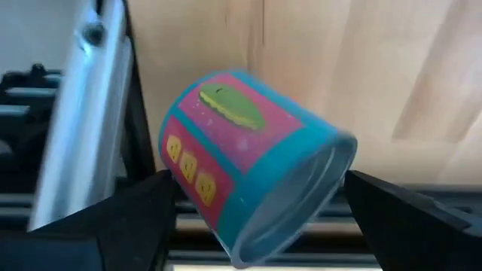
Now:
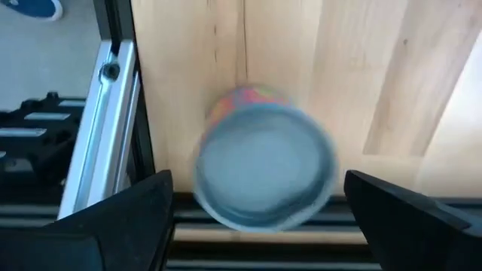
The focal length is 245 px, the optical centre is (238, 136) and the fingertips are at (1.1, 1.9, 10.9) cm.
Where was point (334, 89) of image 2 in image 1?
[365, 65]
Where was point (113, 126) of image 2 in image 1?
[100, 102]
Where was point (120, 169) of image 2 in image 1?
[110, 155]
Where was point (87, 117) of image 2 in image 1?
[68, 91]
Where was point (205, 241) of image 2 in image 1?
[209, 230]
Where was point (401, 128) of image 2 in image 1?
[439, 111]
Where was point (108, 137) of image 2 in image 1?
[94, 116]
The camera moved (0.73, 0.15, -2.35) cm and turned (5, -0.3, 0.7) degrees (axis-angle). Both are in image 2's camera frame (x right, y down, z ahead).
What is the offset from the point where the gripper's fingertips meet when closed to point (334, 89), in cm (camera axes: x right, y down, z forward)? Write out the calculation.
Same point in image 1: (365, 65)
Lens distortion: small
With the camera's turn undone = (365, 65) rotated by (-5, 0.3, -0.7) degrees = (363, 86)
Disparity in x = 363 - 334 = 29 px
Pixels from centre = 363 - 238 = 125 px
Depth = (focal length * move right - pixels from centre * move ahead) / disparity = (245 * 0.73 - 125 * (-2.35)) / 29 = (178.85 - (-293.75)) / 29 = 472.6 / 29 = 16.3 cm
Right of the camera = (x - centre x) * depth / focal length = (334 - 238) * 16.3 / 245 = 6.4 cm
Down from the camera = (y - centre y) * depth / focal length = (89 - 136) * 16.3 / 245 = -3.1 cm
Offset = (right, down, depth) - fingertips = (6.4, -3.1, 16.3) - (1.1, 1.9, 10.9) = (5.3, -5.0, 5.4) cm
Between the fingers? no
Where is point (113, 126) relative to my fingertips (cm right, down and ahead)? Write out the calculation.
Same point in image 1: (100, 102)
Lens distortion: small
With the camera's turn undone = (100, 102) rotated by (-5, 0.3, -0.7) degrees = (102, 125)
Disparity in x = 102 - 113 = -11 px
Pixels from centre = 102 - 238 = -136 px
Depth = (focal length * move right - pixels from centre * move ahead) / disparity = (245 * 0.73 - (-136) * (-2.35)) / (-11) = (178.85 - 319.6) / (-11) = -140.75 / (-11) = 12.8 cm
Right of the camera = (x - centre x) * depth / focal length = (113 - 238) * 12.8 / 245 = -6.5 cm
Down from the camera = (y - centre y) * depth / focal length = (126 - 136) * 12.8 / 245 = -0.5 cm
Offset = (right, down, depth) - fingertips = (-6.5, -0.5, 12.8) - (1.1, 1.9, 10.9) = (-7.6, -2.4, 1.9) cm
Between the fingers? no
